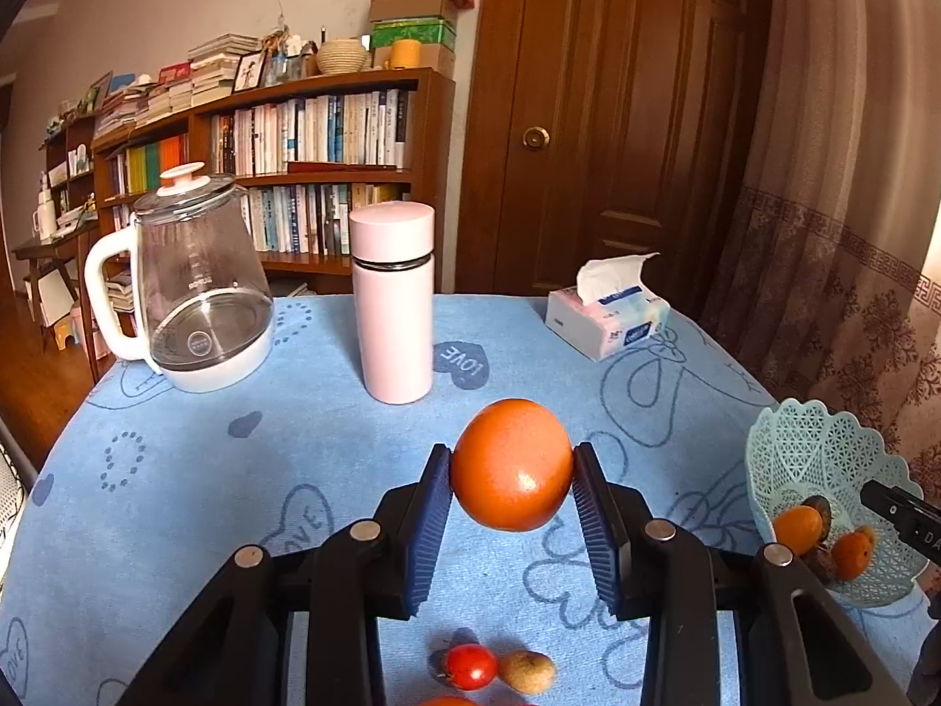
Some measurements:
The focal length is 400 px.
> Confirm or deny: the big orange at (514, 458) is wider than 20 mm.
yes
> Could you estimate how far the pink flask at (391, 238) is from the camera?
Roughly 25.6 cm.
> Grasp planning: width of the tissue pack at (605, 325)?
6.6 cm wide.
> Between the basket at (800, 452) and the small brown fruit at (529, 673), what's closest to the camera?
It looks like the small brown fruit is nearer.
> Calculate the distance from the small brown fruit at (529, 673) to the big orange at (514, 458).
They're about 13.7 cm apart.
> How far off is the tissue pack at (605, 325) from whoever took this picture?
Depth: 40.5 cm.
